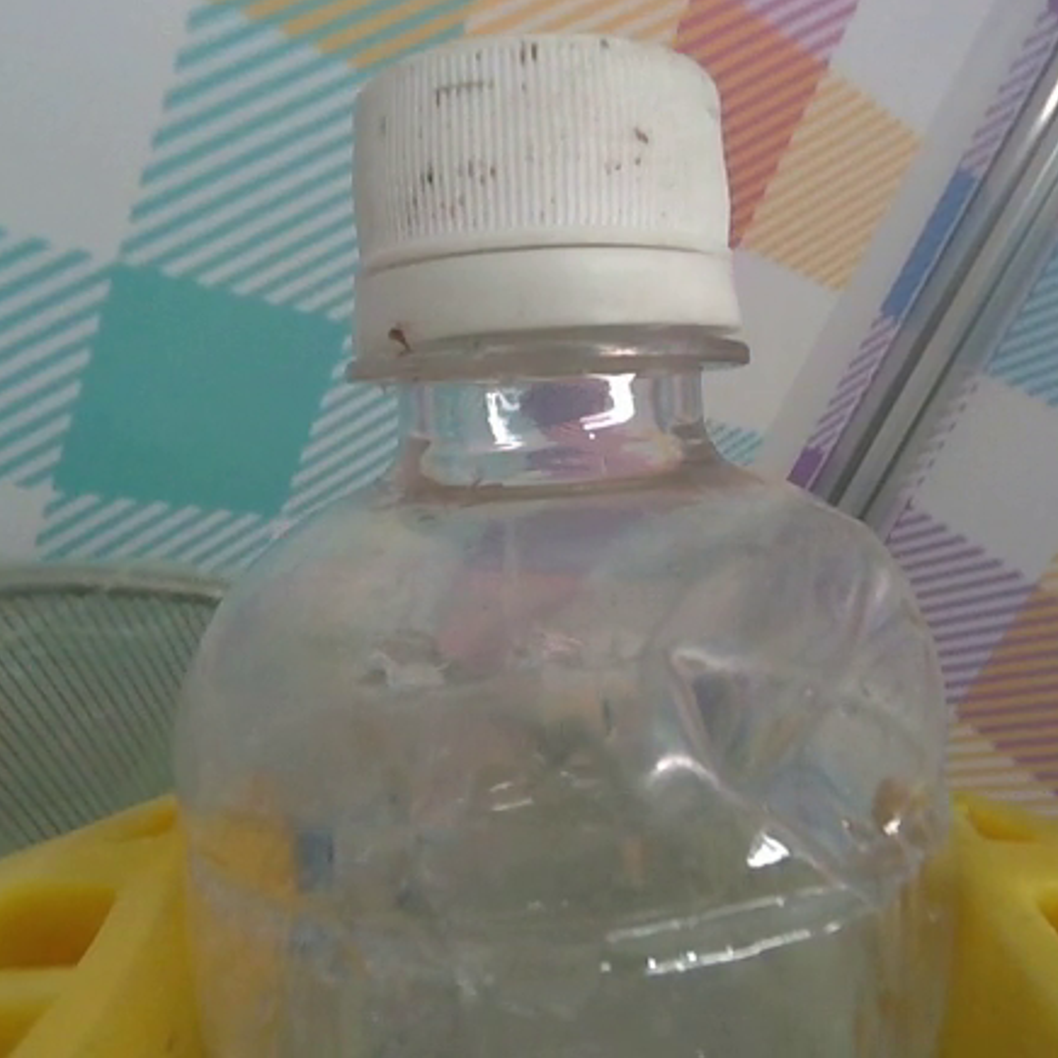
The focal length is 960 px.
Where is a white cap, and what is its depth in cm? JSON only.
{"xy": [539, 175], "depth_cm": 7.4}
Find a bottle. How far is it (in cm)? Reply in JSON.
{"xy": [561, 736], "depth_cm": 6.0}
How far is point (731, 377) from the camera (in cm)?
50.5
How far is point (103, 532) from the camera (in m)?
0.356
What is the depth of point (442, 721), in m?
0.062
